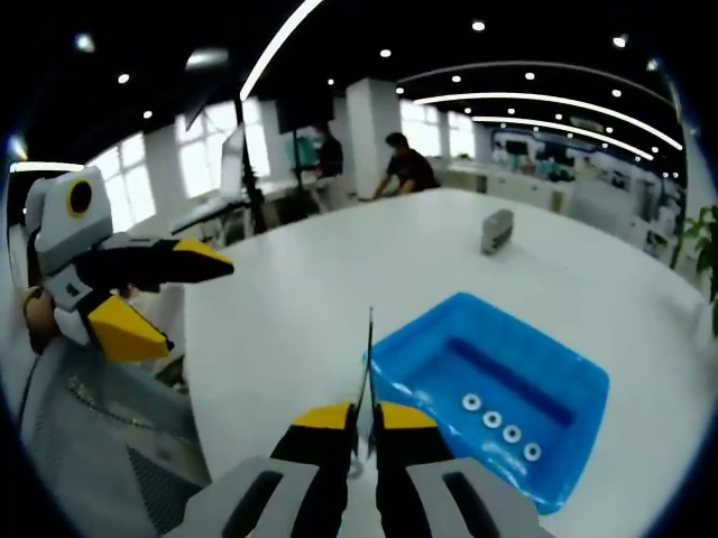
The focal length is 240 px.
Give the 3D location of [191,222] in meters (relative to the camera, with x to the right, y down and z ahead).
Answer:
(-0.492, -0.187, 0.537)

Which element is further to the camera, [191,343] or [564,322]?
[191,343]

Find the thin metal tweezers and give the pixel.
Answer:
[368, 361]

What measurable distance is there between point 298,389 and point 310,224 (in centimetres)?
55.0

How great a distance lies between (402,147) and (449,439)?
90.21 inches

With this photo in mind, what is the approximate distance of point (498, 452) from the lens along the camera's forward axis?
0.398ft

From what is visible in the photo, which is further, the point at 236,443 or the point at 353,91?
the point at 353,91

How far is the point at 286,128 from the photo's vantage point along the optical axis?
1.492 metres

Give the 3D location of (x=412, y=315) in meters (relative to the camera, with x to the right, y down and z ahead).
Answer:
(0.059, 0.033, 0.277)

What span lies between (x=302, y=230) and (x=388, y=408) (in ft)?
1.945

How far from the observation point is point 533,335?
0.509ft

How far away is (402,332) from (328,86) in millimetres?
1846

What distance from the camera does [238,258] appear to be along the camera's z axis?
504mm

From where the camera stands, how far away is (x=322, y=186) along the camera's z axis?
78.98 inches

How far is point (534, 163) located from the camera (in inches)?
133.33

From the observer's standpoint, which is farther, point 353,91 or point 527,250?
point 353,91

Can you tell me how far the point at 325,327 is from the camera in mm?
273

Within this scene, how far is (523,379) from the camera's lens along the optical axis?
166 millimetres
